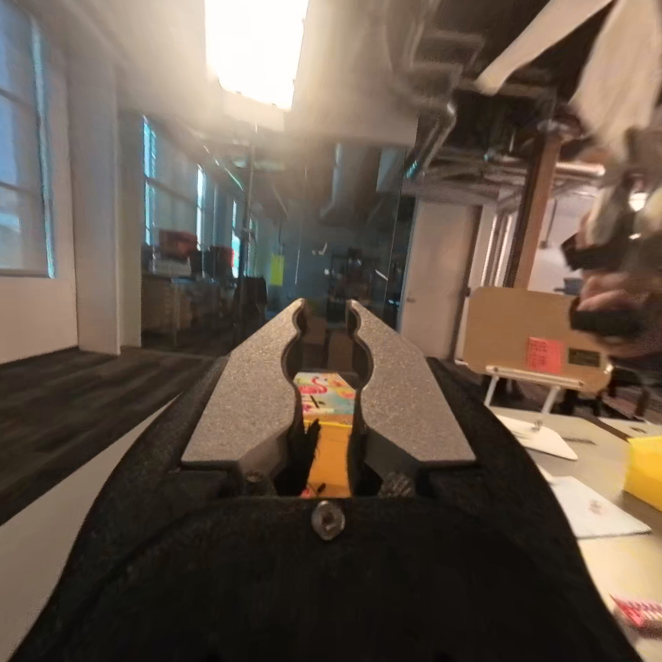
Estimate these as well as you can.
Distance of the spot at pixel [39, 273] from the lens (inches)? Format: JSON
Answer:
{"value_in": 99.9}
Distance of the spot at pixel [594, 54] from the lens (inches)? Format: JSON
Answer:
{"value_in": 6.5}
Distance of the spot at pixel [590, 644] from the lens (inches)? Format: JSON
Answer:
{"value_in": 1.5}
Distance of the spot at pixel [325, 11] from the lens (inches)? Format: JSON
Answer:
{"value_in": 81.2}
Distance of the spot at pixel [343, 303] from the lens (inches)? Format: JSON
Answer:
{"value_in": 187.8}
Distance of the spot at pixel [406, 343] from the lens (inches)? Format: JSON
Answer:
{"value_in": 4.0}
